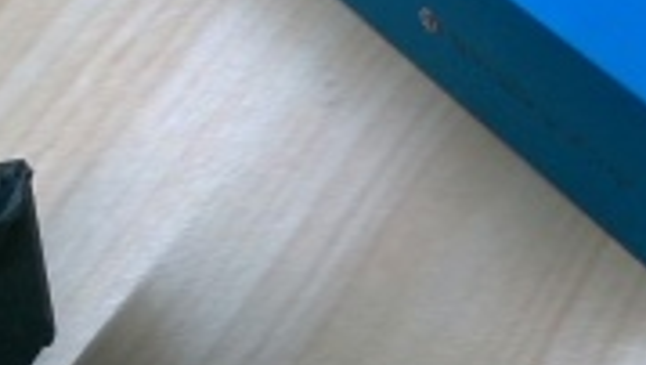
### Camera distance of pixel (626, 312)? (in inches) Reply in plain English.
From the lens, pixel (626, 312) is about 3.8 in away.

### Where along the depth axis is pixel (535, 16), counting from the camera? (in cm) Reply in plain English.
Relative to the camera, pixel (535, 16) sits at a depth of 8.4 cm.

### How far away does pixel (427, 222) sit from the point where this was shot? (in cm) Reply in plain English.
The depth of pixel (427, 222) is 10.4 cm.

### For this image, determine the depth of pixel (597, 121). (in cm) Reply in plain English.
The depth of pixel (597, 121) is 8.6 cm.

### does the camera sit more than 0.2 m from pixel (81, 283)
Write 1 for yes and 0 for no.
0

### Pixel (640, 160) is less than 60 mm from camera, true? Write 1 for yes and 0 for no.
0

